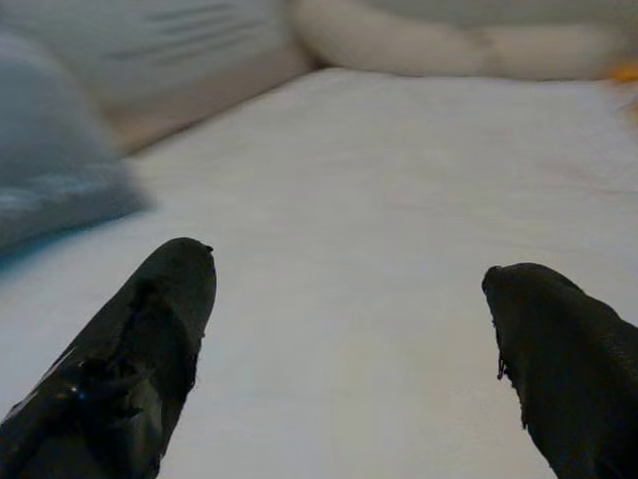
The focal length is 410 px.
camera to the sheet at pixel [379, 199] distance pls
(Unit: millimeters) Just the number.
505
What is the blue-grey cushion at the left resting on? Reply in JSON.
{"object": "blue-grey cushion", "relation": "on", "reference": "white surface"}
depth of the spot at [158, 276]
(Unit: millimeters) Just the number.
79
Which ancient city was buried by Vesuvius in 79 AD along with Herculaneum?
Pompeii was buried along with Herculaneum.
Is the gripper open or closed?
The gripper is open.
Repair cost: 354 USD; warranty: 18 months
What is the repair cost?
354 USD
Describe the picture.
Two dark gripper fingers reach over a pale, cloth-like surface with blurry cushions along its left and far edges.
